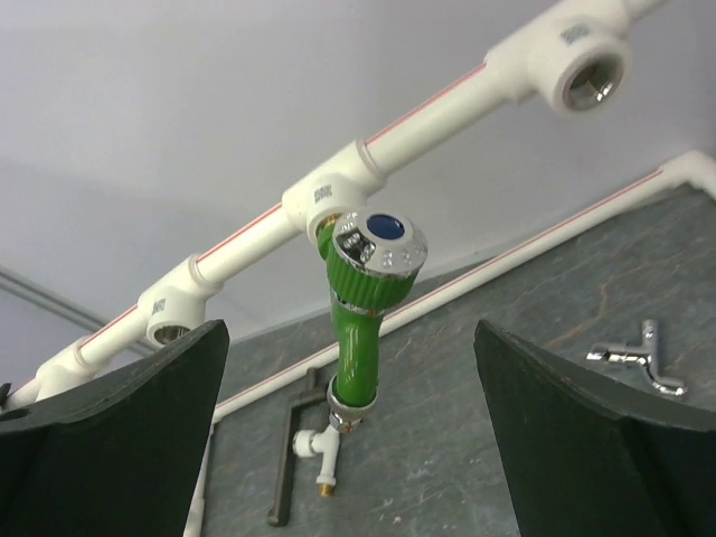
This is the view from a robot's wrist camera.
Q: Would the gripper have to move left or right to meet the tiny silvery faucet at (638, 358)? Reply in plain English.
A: Right, that's it.
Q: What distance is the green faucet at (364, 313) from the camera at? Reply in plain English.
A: It's 184mm away.
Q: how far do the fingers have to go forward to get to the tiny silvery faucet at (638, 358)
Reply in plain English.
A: Around 140mm forward.
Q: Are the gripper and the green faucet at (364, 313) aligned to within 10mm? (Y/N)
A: N.
